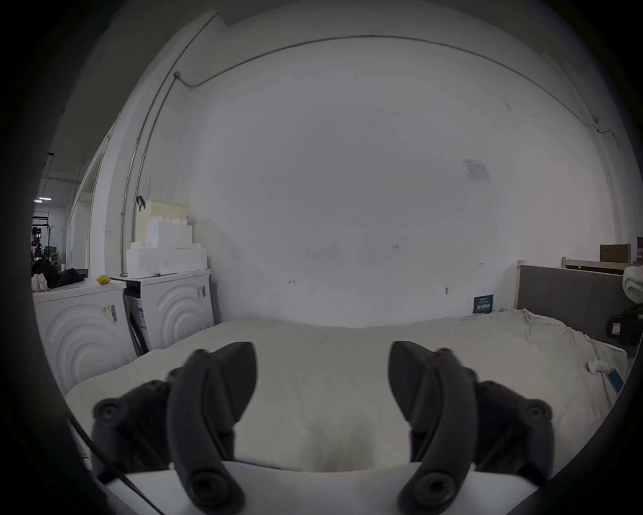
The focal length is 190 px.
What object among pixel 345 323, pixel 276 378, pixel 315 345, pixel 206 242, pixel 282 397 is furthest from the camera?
pixel 206 242

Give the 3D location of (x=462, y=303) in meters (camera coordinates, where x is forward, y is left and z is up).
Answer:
(0.988, -0.906, -0.297)

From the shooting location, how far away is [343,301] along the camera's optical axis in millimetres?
1132

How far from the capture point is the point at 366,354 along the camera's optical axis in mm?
716

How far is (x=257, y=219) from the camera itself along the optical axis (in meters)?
1.235

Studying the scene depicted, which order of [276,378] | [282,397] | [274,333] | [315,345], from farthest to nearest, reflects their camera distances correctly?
[274,333] > [315,345] > [276,378] > [282,397]

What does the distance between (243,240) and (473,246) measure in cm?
155.3

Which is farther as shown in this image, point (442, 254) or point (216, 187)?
point (216, 187)

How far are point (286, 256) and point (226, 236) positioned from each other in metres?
0.513

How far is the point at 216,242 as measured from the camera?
1311 millimetres

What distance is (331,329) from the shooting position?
103.2 centimetres

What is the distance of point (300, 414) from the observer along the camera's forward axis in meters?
0.390

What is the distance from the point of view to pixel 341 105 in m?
1.091

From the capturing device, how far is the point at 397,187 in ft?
3.463

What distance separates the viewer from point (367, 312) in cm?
110.2

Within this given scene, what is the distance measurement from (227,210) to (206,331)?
0.868 m

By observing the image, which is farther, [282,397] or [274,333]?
[274,333]

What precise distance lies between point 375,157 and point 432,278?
0.838 meters

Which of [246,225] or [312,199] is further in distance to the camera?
[246,225]

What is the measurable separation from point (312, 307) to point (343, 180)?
32.40 inches

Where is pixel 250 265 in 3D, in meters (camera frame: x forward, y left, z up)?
(1.255, 0.496, -0.053)

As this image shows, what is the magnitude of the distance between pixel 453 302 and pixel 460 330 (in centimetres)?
27.4

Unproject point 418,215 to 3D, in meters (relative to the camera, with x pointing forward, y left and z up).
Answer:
(1.037, -0.586, 0.260)
